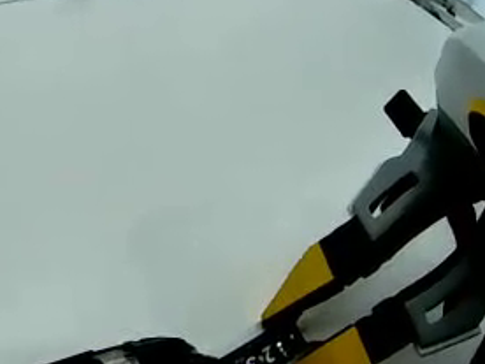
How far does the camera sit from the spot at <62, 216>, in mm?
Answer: Estimated at 189 mm.
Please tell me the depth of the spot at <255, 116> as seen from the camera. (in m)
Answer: Approximately 0.318 m.
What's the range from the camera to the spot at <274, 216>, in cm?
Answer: I'd say 24.4 cm.
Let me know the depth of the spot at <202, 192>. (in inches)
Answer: Roughly 9.3 in from the viewpoint.
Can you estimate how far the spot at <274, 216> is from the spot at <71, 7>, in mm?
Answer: It comes to 350 mm.
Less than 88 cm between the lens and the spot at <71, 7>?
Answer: Yes
